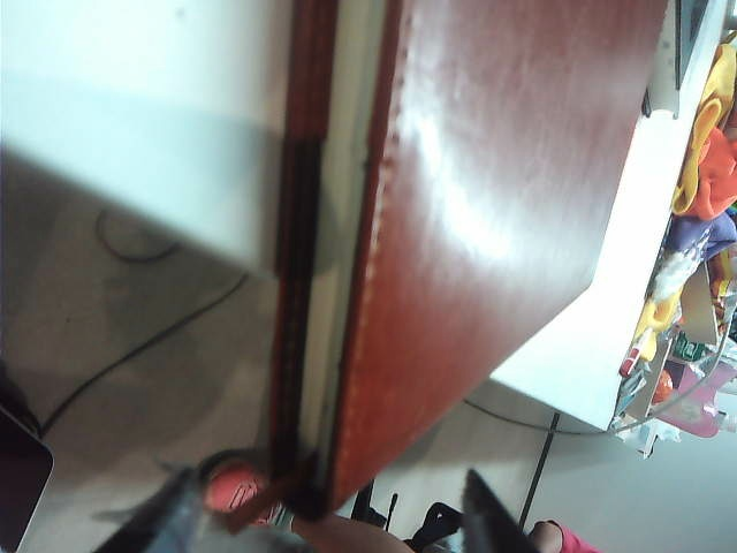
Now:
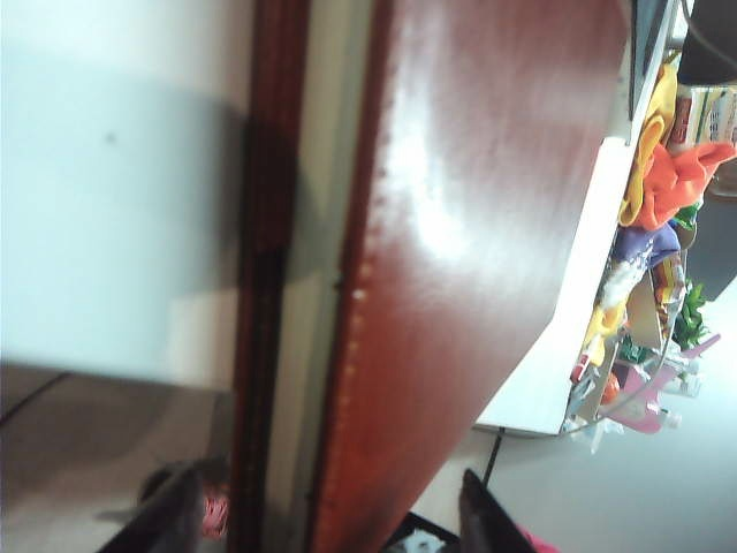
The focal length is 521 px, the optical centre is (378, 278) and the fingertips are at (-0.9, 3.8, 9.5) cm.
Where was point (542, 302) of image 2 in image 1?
[571, 269]
